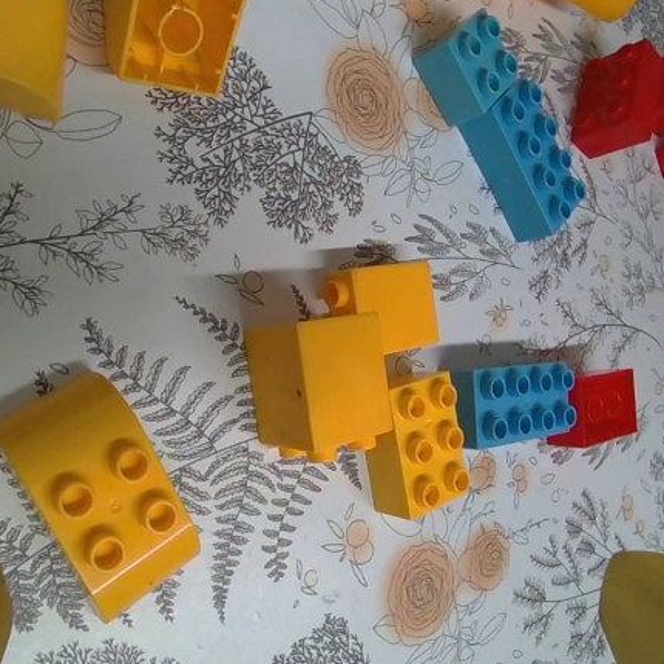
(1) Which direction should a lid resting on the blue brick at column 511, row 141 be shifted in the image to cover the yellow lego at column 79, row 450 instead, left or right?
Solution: left
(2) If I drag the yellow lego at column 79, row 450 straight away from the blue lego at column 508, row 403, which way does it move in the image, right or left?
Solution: left
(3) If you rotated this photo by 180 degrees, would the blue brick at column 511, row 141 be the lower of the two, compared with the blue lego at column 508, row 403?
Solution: yes
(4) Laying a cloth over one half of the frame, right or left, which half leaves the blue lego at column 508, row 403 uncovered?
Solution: left
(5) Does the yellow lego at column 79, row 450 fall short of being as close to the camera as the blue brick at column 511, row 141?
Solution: no
